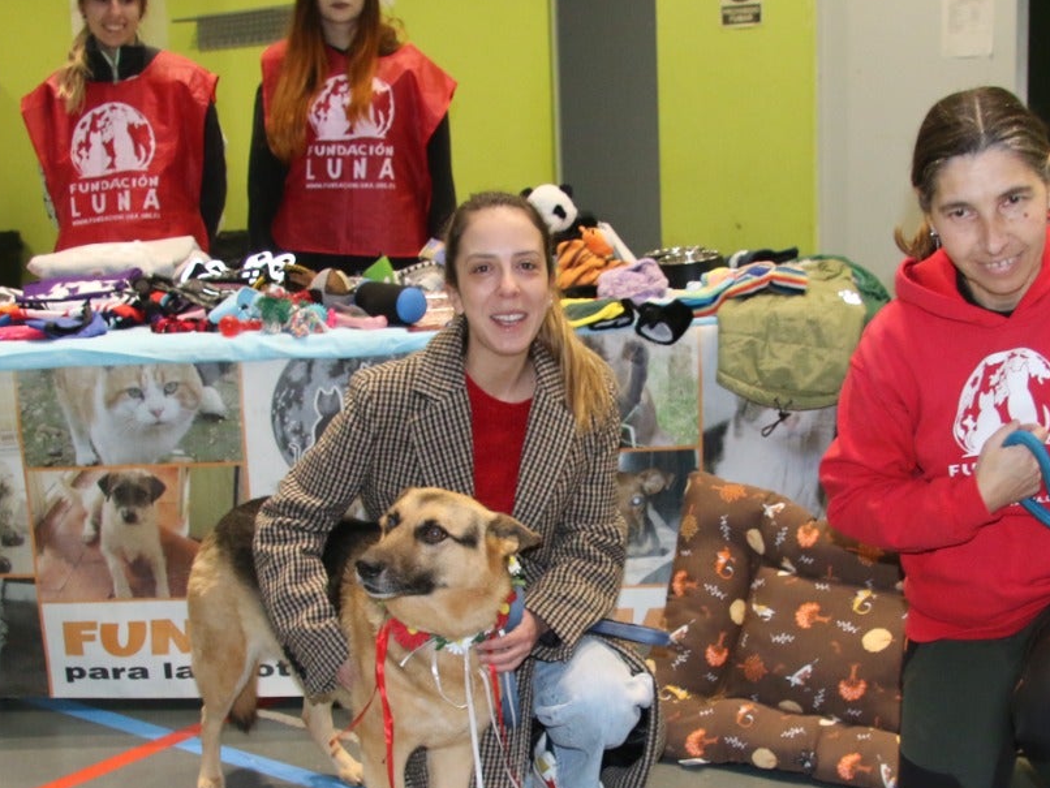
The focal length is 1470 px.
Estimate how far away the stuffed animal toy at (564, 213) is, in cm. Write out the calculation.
Opposite edges: (540, 185), (576, 236)
Physical size: about 16.4 cm
Size in the image = sqrt((576 - 540)^2 + (236 - 185)^2) = 62 px
Depth = focal length * physical size / size in the image = 1470 * 16.4 / 62 = 388.8 cm
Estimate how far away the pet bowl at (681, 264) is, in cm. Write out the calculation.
Opposite edges: (644, 258), (726, 258)
Physical size: about 21.4 cm
Size in the image = 726 - 644 = 82 px
Depth = focal length * physical size / size in the image = 1470 * 21.4 / 82 = 383.6 cm
